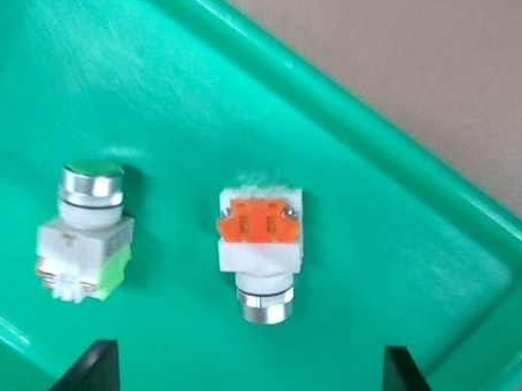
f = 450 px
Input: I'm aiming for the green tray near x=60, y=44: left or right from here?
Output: Left!
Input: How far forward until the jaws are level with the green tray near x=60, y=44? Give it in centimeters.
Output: It's 5.9 cm.
